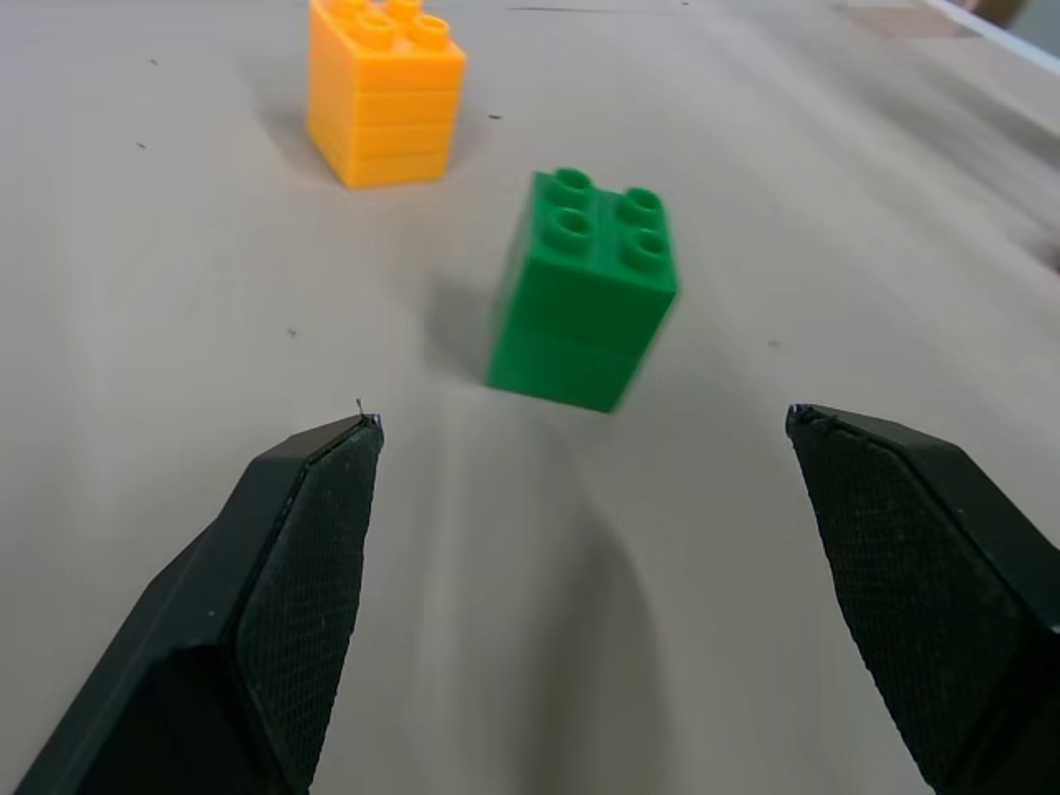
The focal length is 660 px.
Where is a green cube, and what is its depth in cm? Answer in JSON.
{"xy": [587, 297], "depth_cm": 12.7}
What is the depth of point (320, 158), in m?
0.187
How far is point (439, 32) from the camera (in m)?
0.163
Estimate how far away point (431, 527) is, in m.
0.118
